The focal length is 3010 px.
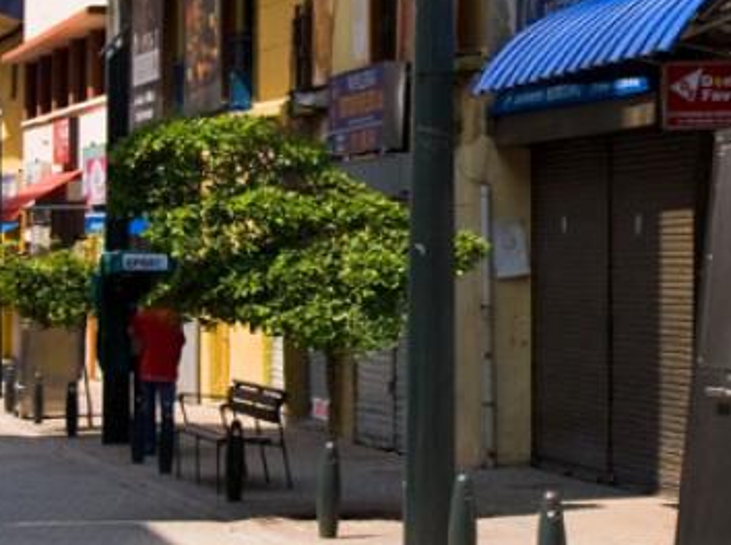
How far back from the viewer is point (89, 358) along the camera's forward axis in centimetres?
5342

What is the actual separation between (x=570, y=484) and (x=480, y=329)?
2.23 m

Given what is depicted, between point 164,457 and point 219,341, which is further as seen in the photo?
point 219,341

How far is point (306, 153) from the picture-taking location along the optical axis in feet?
76.5

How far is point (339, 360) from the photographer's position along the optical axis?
3292 centimetres

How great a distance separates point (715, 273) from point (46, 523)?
9985 millimetres

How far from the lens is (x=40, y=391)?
125ft

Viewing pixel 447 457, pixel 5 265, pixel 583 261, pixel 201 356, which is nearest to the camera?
pixel 447 457

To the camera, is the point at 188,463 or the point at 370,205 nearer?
the point at 370,205

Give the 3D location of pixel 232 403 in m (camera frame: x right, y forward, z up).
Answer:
(-1.16, 26.34, -1.15)

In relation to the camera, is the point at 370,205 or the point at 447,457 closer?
the point at 447,457

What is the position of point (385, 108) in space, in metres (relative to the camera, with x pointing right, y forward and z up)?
(0.19, 29.68, 1.62)

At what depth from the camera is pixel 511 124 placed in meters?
26.8

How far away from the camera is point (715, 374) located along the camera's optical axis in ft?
42.2

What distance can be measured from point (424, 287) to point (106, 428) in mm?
14750

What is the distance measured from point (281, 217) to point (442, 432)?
4.10 metres

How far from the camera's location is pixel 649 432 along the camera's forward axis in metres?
24.3

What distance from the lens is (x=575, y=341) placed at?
26259 millimetres

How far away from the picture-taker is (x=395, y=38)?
98.6ft

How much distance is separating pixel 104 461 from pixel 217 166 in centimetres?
723

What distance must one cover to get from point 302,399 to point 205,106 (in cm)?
464

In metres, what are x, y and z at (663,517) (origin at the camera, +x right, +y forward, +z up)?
(2.18, 22.16, -1.79)

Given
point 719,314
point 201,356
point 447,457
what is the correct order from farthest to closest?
point 201,356 → point 447,457 → point 719,314
